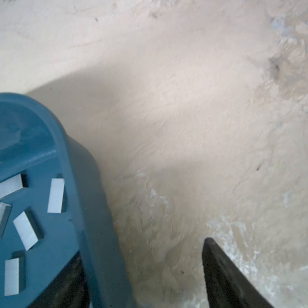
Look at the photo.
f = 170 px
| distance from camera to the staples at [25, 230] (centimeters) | 13.7 |
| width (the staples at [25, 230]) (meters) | 0.015 |
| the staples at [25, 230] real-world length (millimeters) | 26 |
